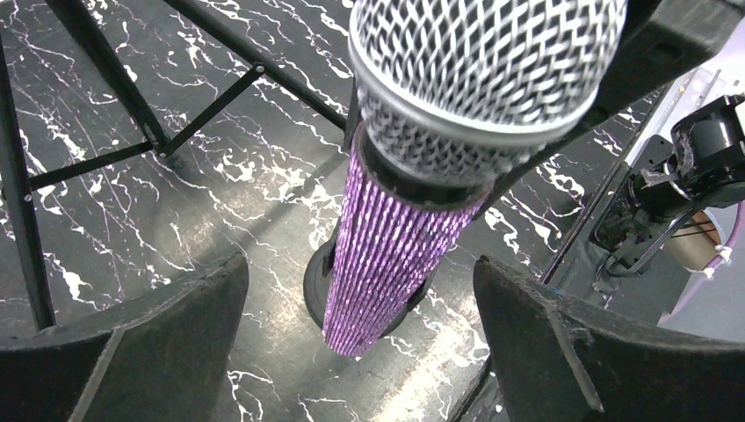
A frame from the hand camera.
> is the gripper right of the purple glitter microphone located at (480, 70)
no
